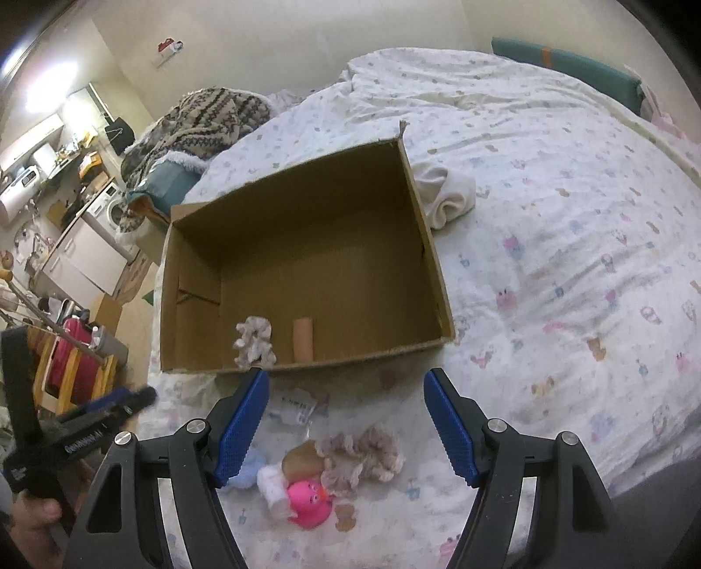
[request] What depth does the camera see point x=119, y=259 at?
[reply] 205.3 centimetres.
[request] Distance from camera to point x=511, y=288: does it exceed 12 centimetres?
[reply] Yes.
[request] So how far away from us is point x=262, y=194 in this picture?
[reply] 26.4 centimetres.
[request] So how far away from us is point x=525, y=405 in this picture?
[reply] 17.7 centimetres.
[request] what is distance of point x=451, y=361 to the camera
[reply] 23.7 centimetres.
[request] Can you tell how far point x=138, y=184 is from the camera?
[reply] 62.9 centimetres.
[request] How far away does point x=269, y=91 sit from the point where this was shot?
[reply] 122.0 centimetres.
[request] What's the distance between point x=119, y=259 and point x=451, y=361?
[reply] 314.6 centimetres.
